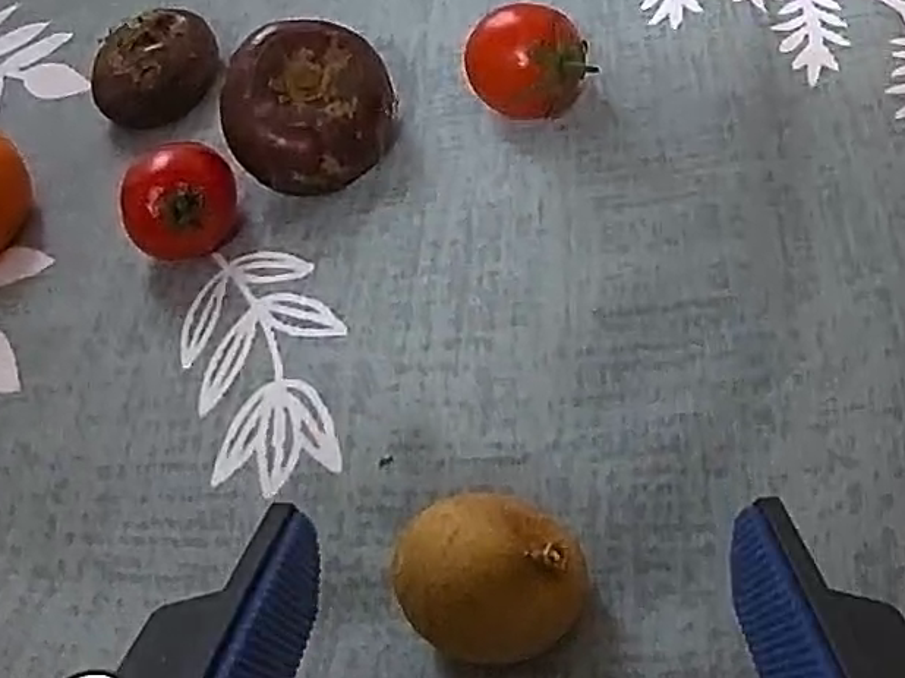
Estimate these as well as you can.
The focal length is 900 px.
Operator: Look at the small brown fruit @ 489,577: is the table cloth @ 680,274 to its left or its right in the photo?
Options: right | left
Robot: right
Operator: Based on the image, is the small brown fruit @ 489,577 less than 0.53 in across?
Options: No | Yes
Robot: No
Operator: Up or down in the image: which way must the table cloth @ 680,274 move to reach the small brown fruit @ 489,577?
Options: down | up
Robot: down
